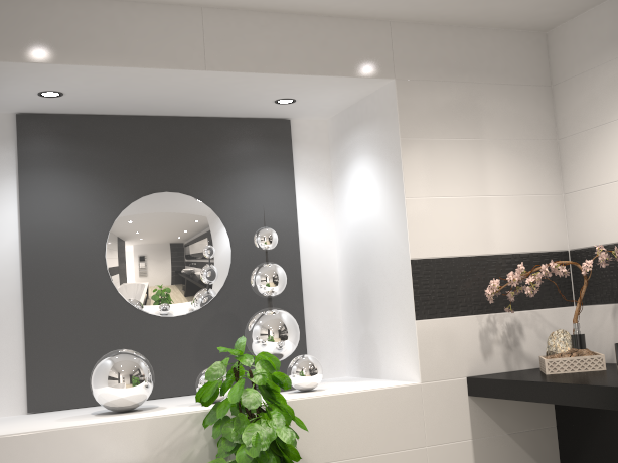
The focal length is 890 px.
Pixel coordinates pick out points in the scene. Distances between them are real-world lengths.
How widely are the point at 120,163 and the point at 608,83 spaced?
7.79 feet

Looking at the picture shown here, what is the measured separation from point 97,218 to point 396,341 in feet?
5.08

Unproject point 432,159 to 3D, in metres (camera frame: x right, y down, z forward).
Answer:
(0.58, -0.34, 4.14)

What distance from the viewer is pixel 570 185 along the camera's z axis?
171 inches

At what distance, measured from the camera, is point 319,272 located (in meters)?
4.79

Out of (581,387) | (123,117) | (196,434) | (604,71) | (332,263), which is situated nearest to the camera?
(581,387)

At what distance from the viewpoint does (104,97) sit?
4.13 meters

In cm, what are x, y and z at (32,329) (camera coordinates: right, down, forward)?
(-126, 45, 423)

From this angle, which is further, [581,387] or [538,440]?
[538,440]

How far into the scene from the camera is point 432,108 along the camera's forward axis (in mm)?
4173

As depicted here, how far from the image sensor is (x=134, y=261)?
4388mm

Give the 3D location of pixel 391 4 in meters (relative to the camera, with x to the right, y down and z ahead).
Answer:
(0.36, -1.01, 3.93)

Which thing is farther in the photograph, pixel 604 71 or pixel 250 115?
pixel 250 115

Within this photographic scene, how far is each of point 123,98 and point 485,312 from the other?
1.95 m

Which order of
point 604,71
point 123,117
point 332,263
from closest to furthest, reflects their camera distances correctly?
1. point 604,71
2. point 123,117
3. point 332,263

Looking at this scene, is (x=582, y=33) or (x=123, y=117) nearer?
(x=582, y=33)

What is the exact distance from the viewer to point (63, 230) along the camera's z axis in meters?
4.33

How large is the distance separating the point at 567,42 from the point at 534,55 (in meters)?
0.18

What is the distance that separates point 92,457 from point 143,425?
22cm

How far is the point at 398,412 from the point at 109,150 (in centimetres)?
188

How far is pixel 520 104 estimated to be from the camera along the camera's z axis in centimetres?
436

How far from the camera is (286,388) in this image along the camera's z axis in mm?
3427

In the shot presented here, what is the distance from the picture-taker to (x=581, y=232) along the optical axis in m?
4.27
